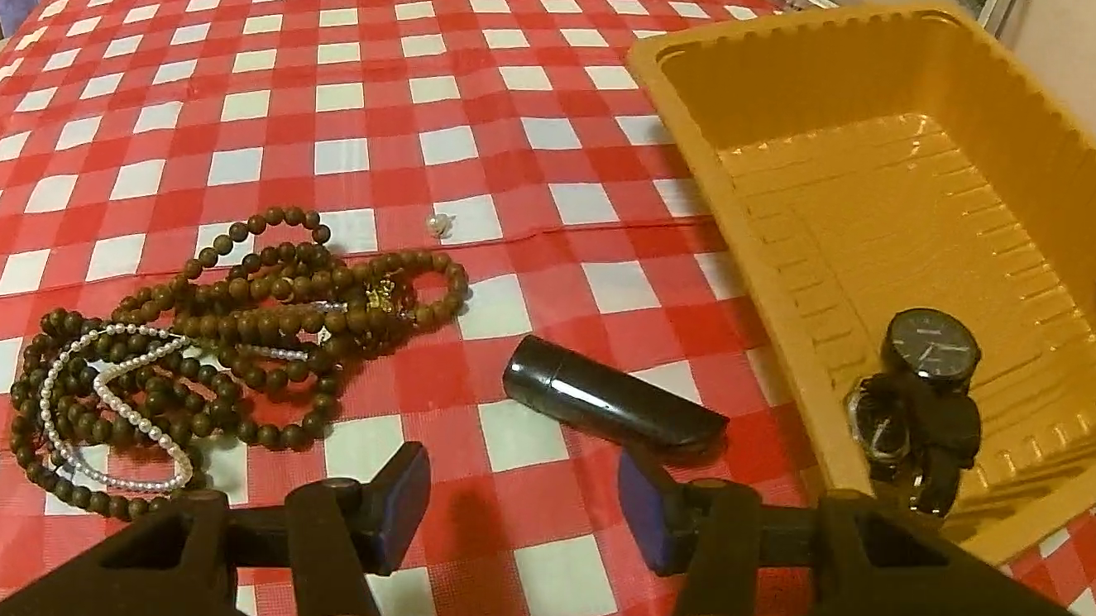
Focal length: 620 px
- What distance separates the yellow plastic tray at [864, 55] from the camera? A rough figure will do.
- 11 in
- Quick question, how long is the black tube at [610, 398]? A rough figure will do.
- 3 in
- Given the black tube at [610, 398] and the small pearl earring at [439, 223], return the one farther from the camera.
- the small pearl earring
- Camera-to-black watch at [932, 351] range? A rough figure will do.
- 8 in
- I'm about to grab the black tube at [610, 398]. How wide is it? A rough figure will do.
- 1 in
